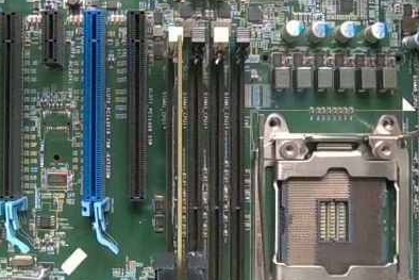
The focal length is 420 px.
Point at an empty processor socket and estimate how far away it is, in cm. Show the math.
Pixel: (334, 218)
Edges: (272, 219), (409, 219)
Span in pixels = 409 − 272 = 137 px
True span ≈ 6.8 cm
Distance from the camera = focal length × true span / span in pixels = 420 × 6.8 / 137 = 20.8 cm
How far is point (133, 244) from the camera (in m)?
0.207
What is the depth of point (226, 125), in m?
0.206
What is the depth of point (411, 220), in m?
0.205
